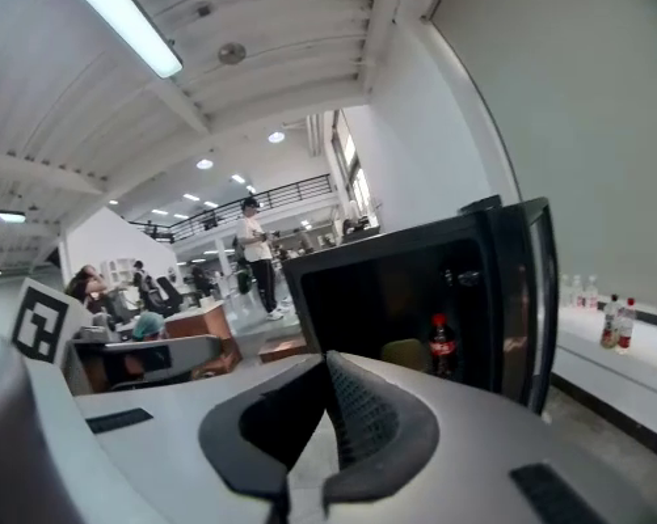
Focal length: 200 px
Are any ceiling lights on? Yes, several are lit.
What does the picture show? A gripper's dark jaws face an open black box-like appliance with a red-capped bottle inside, in a large white room with people in the background.
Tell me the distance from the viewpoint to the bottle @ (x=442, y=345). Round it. 0.5 meters, roughly.
